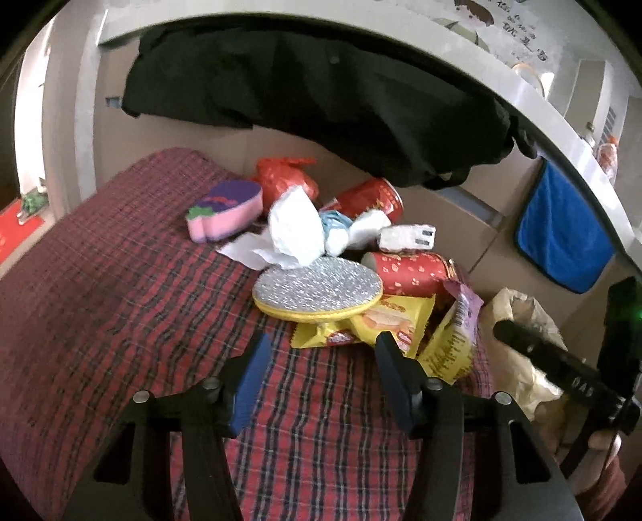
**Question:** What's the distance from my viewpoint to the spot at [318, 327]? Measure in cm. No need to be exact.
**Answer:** Relative to the camera, the spot at [318, 327] sits at a depth of 18 cm.

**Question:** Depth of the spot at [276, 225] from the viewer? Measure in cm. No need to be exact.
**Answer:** The range from the camera to the spot at [276, 225] is 21 cm.

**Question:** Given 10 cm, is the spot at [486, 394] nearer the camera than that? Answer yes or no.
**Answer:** no

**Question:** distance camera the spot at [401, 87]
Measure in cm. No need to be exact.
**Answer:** The z-distance from the camera to the spot at [401, 87] is 22 cm.

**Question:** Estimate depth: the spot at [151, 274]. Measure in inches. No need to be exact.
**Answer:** The distance between the lens and the spot at [151, 274] is 7 in.

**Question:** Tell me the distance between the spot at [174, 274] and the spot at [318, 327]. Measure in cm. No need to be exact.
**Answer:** Measured in 3D, the distance from the spot at [174, 274] to the spot at [318, 327] is 14 cm.

